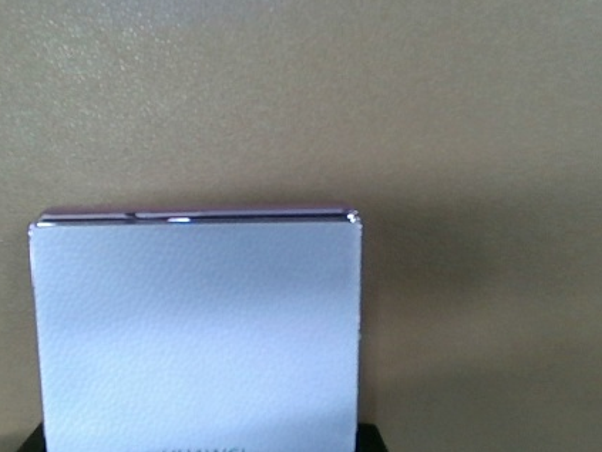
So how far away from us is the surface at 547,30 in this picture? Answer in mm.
Depth: 140mm.
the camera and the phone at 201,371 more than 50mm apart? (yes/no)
yes
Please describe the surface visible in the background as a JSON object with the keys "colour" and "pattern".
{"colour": "brownish tan", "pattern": "plain"}
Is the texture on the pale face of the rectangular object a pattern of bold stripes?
No, the pale face has a fine pebbled, leather-like texture rather than bold stripes.
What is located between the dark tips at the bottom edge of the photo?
The pale rectangular object with a shiny metallic edge is located between the dark tips.
